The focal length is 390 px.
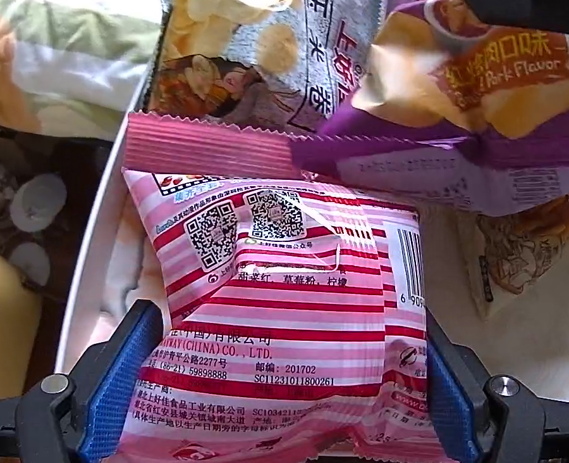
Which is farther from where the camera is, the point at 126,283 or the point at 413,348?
the point at 126,283

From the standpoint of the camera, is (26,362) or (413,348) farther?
(26,362)

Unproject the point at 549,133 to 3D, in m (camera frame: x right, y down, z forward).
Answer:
(0.066, -0.023, 0.078)

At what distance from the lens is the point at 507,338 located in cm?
18.1

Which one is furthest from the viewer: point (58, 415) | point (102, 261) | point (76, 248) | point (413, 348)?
point (76, 248)

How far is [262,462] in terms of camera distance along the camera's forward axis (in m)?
0.089

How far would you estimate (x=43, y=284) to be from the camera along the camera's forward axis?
0.764 metres

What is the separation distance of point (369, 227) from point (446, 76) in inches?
1.89

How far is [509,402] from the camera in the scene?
67 millimetres

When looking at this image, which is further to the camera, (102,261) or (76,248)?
(76,248)

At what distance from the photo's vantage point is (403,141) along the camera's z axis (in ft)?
0.338

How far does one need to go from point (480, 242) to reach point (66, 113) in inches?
21.31

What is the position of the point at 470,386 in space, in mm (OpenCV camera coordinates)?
(41, 35, 75)

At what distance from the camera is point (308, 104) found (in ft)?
0.455

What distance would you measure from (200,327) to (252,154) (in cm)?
6.0

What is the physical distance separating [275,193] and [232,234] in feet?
0.051

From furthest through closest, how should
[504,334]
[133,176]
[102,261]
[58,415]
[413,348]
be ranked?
[504,334] → [102,261] → [133,176] → [413,348] → [58,415]

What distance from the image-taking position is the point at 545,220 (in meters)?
0.149

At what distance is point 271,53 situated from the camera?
12.5 cm

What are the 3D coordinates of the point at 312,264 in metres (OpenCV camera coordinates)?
(0.006, 0.007, 0.089)

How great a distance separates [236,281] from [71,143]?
3.080 feet

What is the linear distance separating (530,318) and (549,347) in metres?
0.024

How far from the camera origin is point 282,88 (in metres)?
0.130
